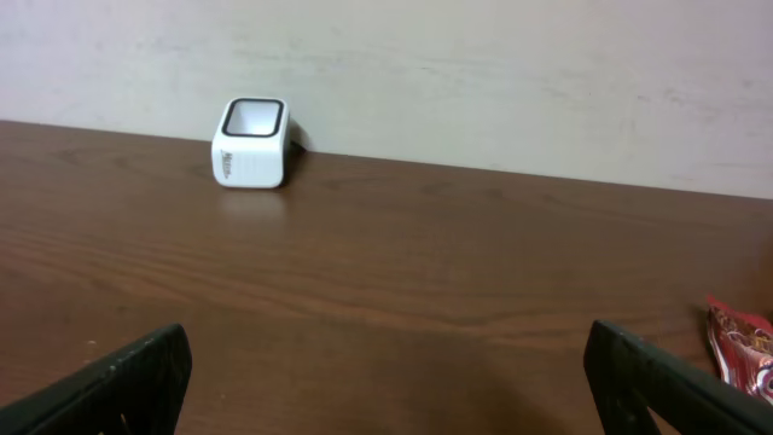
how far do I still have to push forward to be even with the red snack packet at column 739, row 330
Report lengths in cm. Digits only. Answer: 16.7
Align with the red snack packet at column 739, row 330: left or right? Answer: right
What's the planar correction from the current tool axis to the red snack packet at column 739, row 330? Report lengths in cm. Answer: right 27.5, down 13.4
